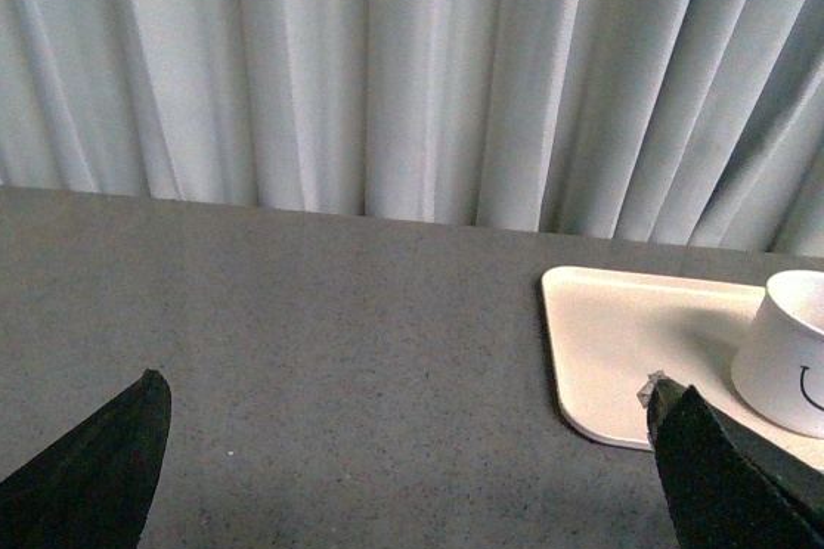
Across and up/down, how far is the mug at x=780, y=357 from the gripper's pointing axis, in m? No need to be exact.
The gripper should go 0.29 metres to the right and 0.18 metres down.
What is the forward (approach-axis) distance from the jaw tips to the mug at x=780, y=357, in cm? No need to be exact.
Approximately 24 centimetres.
